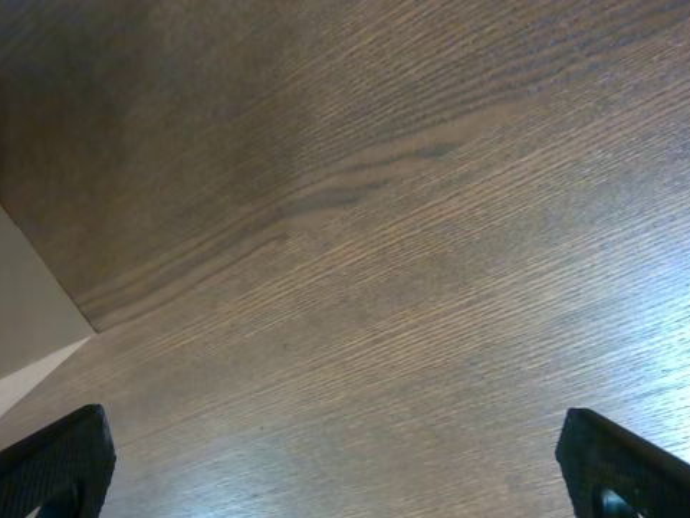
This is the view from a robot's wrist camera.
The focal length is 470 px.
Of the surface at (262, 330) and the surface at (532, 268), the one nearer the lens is the surface at (532, 268).
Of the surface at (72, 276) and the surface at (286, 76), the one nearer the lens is the surface at (286, 76).
